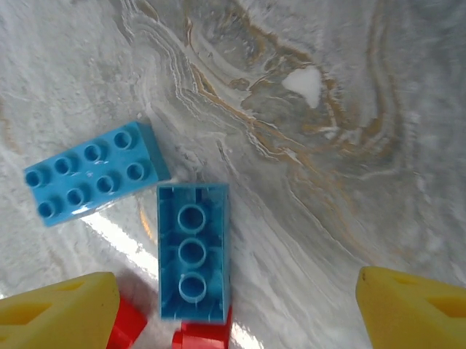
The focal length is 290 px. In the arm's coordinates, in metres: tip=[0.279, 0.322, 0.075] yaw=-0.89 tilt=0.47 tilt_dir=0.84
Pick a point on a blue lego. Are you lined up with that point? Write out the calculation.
Blue lego: at (119, 163)
Going straight down, the gripper lands at: (245, 243)
Offset right in the picture ≈ -0.059 m
Offset up in the picture ≈ 0.044 m
Picture right, in the arm's axes = (cos(yaw), sin(yaw)) = (cos(-0.89), sin(-0.89)) = (0.629, -0.777)
Picture up, in the arm's axes = (-sin(yaw), cos(yaw)) = (0.777, 0.629)
Move = offset right * picture right + offset up * picture up = -0.059 * (0.629, -0.777) + 0.044 * (0.777, 0.629) = (-0.003, 0.074) m
Target = tip + move = (0.279, 0.322) + (-0.003, 0.074) = (0.276, 0.396) m
Distance to move = sqrt((-0.003)^2 + 0.074^2) = 0.074 m
Lined up (within 0.02 m)? 0.074 >= 0.02, so no
